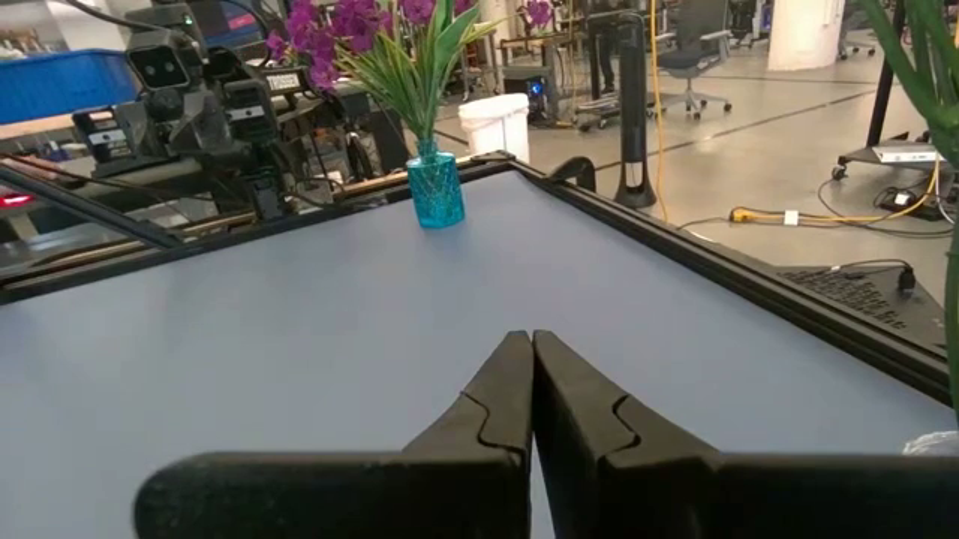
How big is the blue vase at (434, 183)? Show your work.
Actual size ≈ 10.9 cm
Endpoints: (426, 140), (442, 227)
Size in the image = √((442 − 426)² + (227 − 140)²) = 88 px
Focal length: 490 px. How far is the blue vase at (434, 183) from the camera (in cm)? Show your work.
Depth = focal length × actual size / size in the image = 490 × 10.9 / 88 = 60.7 cm
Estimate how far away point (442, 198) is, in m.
0.607
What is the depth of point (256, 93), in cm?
52.2
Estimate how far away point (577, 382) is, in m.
0.079
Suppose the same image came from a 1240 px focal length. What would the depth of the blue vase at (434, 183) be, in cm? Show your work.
Depth = focal length × actual size / size in the image = 1240 × 10.9 / 88 = 153.6 cm
